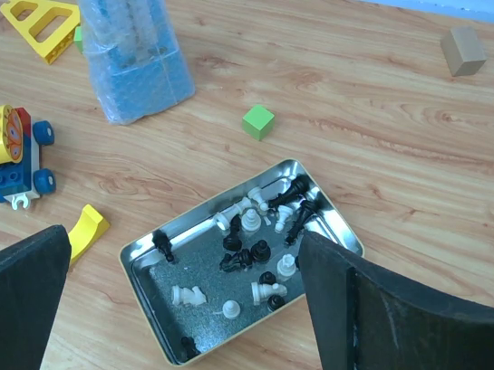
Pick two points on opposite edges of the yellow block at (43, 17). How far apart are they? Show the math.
Physical size ≈ 7.0 cm
Edge pixels: (23, 36), (60, 2)
Size in the image = sqrt((60 - 23)^2 + (36 - 2)^2) = 50 px
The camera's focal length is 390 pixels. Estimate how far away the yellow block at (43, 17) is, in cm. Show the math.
Depth = focal length * physical size / size in the image = 390 * 7.0 / 50 = 54.6 cm
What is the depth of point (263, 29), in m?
0.498
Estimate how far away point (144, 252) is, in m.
0.384
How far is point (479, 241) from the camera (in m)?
0.368
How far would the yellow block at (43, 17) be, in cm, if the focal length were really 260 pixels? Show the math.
Depth = focal length * physical size / size in the image = 260 * 7.0 / 50 = 36.4 cm
